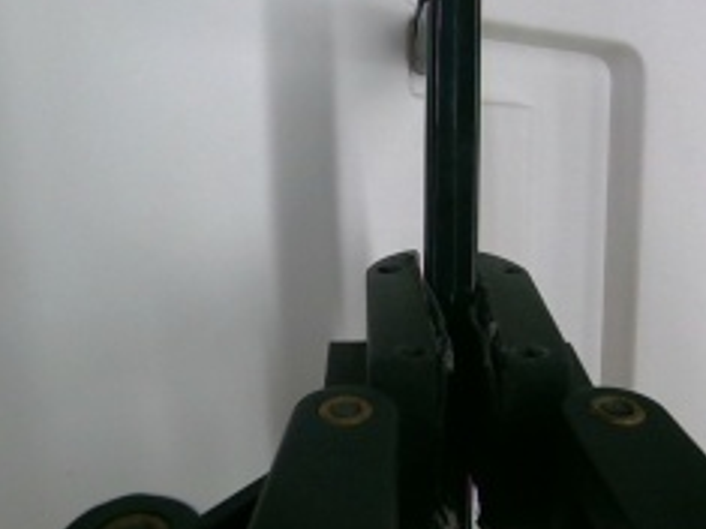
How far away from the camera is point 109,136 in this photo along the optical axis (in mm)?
186

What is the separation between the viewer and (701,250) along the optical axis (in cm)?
25.0

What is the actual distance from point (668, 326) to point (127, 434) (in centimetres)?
19.8

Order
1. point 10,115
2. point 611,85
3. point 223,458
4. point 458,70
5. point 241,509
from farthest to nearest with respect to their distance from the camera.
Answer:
point 611,85 > point 223,458 > point 10,115 > point 458,70 > point 241,509

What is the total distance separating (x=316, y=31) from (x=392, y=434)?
0.159 metres

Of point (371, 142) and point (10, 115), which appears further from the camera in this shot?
point (371, 142)

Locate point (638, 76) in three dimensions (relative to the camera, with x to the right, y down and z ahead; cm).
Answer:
(10.6, -7.0, 23.7)

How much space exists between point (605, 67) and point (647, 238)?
6.6cm

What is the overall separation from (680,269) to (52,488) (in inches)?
9.02

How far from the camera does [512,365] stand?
7.7cm

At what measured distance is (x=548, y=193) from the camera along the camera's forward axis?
0.234m

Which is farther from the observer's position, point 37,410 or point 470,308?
point 37,410

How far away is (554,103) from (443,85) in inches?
6.13

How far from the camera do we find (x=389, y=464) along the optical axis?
64 mm

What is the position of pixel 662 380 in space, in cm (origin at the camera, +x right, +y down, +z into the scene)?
(12.1, 4.5, 24.8)

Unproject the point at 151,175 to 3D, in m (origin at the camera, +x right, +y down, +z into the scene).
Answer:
(-0.057, -0.025, 0.190)

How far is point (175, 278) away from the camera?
19.4cm

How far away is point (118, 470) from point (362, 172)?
115 mm

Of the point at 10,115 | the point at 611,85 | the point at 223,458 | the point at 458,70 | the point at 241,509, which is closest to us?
the point at 241,509

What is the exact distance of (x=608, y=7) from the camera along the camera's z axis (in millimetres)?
230

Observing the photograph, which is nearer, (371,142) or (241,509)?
(241,509)

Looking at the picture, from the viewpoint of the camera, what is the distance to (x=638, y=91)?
238 millimetres

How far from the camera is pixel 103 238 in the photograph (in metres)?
0.187
